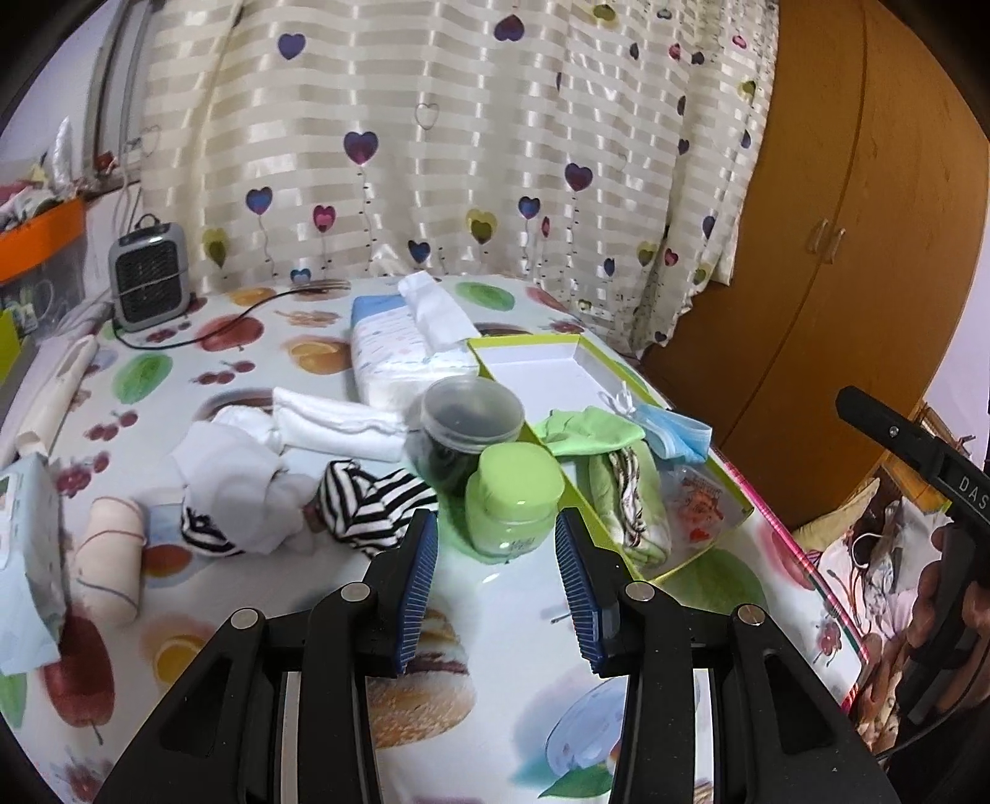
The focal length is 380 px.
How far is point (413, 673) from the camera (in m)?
0.167
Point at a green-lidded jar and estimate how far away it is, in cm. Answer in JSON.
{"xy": [513, 492], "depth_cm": 20.3}
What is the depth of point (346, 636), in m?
0.062
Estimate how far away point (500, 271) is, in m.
0.758
